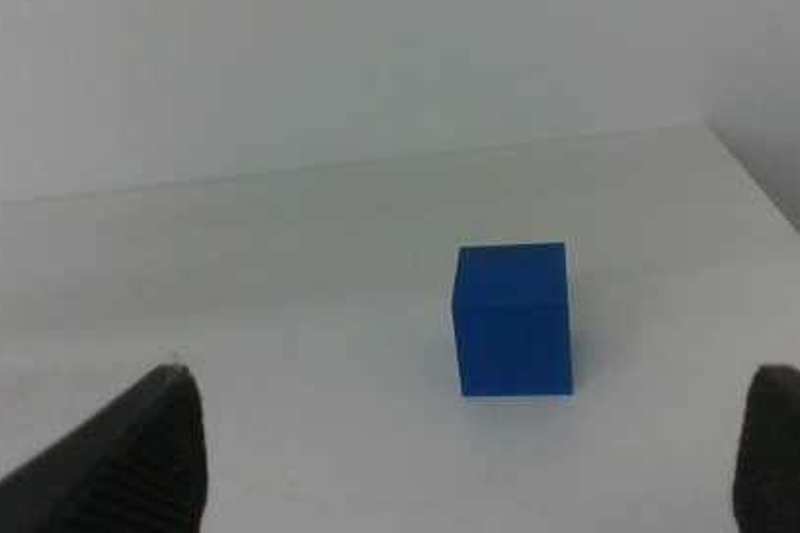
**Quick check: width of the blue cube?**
0.048 m

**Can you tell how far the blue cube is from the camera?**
0.370 m

